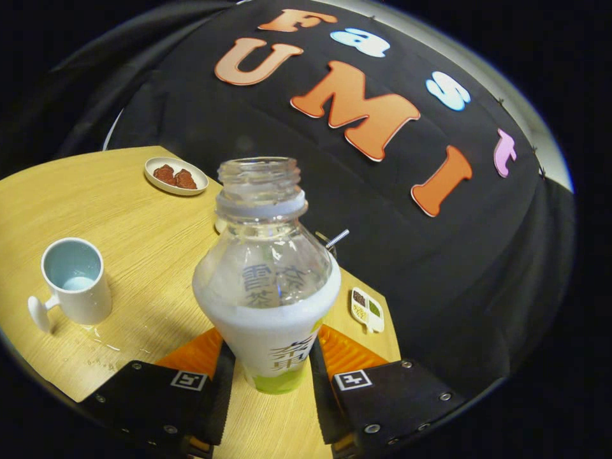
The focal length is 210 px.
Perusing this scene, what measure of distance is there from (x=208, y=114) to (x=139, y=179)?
15.50 inches

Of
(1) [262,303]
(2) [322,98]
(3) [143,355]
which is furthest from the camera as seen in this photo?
(2) [322,98]

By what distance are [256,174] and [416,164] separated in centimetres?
68.3

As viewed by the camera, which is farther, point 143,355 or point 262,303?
point 143,355

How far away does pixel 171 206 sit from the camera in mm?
431

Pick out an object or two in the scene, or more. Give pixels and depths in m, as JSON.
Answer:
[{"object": "desk", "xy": [115, 204], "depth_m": 0.302}]

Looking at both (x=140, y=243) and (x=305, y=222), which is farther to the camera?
(x=305, y=222)

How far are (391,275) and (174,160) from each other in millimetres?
914

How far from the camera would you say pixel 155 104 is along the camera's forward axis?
57.9 cm

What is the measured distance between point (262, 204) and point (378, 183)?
63.5cm

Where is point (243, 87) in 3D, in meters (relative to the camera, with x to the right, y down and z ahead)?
(-0.189, -0.583, 0.548)

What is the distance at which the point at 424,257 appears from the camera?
2.309 feet

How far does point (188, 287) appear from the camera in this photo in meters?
0.294

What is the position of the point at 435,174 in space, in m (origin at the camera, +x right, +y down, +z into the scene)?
(0.445, -0.212, 0.589)

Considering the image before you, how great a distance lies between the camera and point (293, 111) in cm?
57.1

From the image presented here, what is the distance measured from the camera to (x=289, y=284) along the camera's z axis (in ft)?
0.233

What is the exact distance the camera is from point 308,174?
0.651 meters

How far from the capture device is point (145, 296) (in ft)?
0.733
